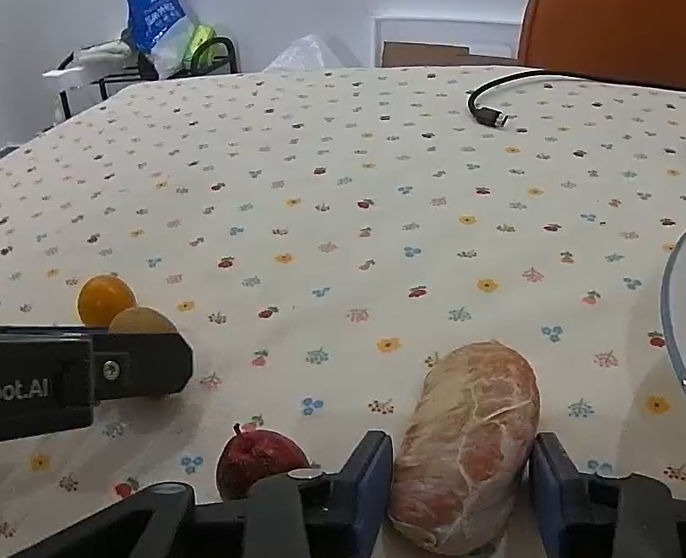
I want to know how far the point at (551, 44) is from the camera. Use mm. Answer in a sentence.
Along the camera's viewing axis, the point at (551, 44) is 452mm out.
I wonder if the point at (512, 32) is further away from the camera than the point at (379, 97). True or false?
true
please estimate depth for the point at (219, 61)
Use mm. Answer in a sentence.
The distance between the camera and the point at (219, 61) comes out to 1776mm.
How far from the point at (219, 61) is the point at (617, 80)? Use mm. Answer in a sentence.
As the crow flies, the point at (617, 80) to the point at (219, 61) is 1557mm.
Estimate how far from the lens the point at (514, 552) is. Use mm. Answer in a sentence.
The camera sees the point at (514, 552) at a depth of 136mm.
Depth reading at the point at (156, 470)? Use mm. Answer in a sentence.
From the viewpoint of this photo, the point at (156, 470) is 173mm away.
